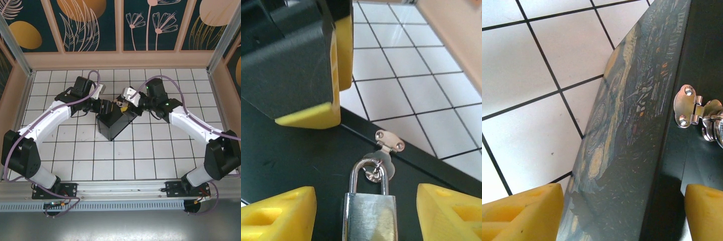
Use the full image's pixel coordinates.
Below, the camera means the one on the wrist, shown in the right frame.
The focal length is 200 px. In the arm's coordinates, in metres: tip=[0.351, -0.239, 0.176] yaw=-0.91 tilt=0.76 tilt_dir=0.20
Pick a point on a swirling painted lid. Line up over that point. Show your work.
Swirling painted lid: pixel (626, 125)
Spot straight below the gripper: (602, 186)
Offset right in the picture ≈ 0.015 m
Offset up in the picture ≈ 0.039 m
Picture right, in the arm's axes = (cos(yaw), sin(yaw)) = (cos(-0.91), sin(-0.91)) = (0.614, -0.790)
Picture up, in the arm's axes = (-sin(yaw), cos(yaw)) = (0.790, 0.614)
Move = offset right × picture right + offset up × picture up = 0.015 × (0.614, -0.790) + 0.039 × (0.790, 0.614) = (0.040, 0.012) m
Goal = tip + move = (0.351, -0.239) + (0.040, 0.012) = (0.391, -0.227) m
Length of the move = √(0.040² + 0.012²) = 0.042 m
Lined up already (within 0.02 m)? 0.042 ≥ 0.02, so no
